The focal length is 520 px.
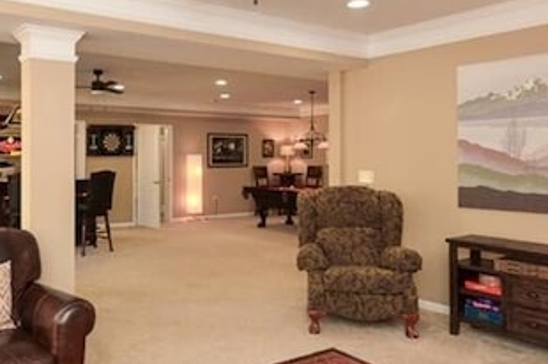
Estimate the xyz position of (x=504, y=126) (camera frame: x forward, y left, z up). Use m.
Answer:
(4.43, -1.79, 0.44)

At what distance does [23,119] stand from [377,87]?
3.36 metres

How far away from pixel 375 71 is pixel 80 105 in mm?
6033

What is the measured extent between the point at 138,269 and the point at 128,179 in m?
4.20

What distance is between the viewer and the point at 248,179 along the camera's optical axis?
12435mm

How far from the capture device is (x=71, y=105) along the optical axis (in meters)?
3.51

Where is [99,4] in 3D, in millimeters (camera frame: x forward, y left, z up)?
(3400, 1203, 1219)

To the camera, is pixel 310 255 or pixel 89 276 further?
pixel 89 276

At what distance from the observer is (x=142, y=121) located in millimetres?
10484

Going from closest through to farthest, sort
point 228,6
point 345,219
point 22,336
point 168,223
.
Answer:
point 22,336
point 228,6
point 345,219
point 168,223

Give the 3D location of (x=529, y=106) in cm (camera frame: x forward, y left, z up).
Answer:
(430, -191, 57)

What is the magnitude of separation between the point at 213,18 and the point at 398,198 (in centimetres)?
228

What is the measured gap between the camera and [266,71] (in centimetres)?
541

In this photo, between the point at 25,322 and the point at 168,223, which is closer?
the point at 25,322

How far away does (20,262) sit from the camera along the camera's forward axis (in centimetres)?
293

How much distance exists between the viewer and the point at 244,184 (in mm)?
12390

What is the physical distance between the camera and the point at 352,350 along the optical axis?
387 cm

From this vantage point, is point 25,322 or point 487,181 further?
point 487,181

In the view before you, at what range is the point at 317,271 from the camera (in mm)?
4305

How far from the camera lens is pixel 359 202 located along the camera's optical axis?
4.79 m

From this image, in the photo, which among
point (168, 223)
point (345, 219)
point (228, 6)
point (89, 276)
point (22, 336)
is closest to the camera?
point (22, 336)

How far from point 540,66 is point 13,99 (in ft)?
25.2

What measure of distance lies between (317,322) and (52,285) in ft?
6.88
